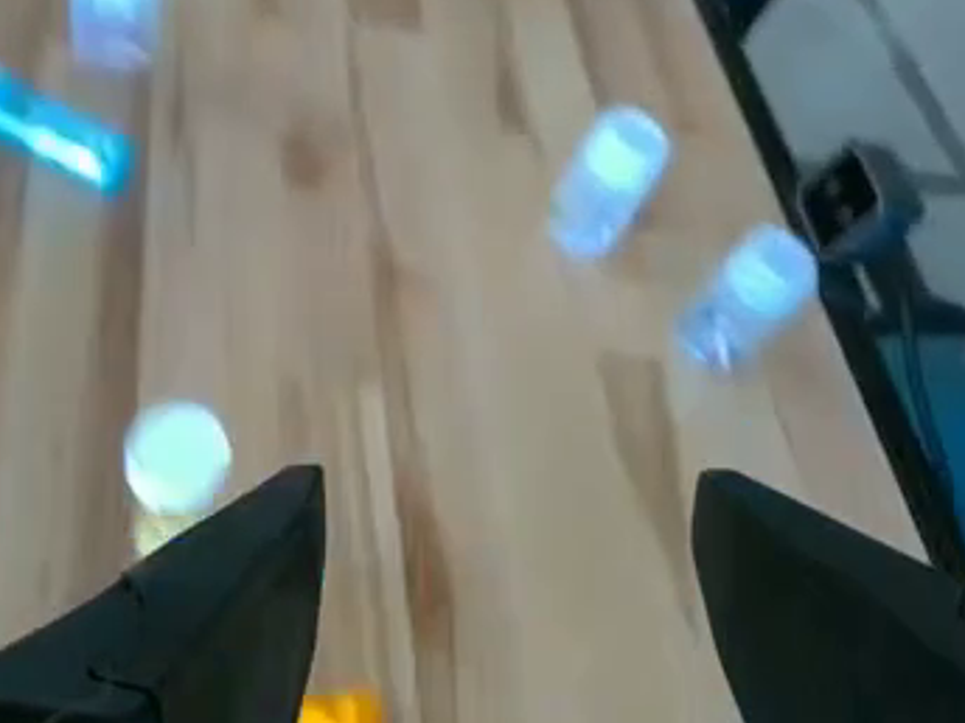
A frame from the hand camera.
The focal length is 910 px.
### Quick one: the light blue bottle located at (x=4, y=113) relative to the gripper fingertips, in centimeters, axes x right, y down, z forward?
(-17.6, -11.0, 23.1)

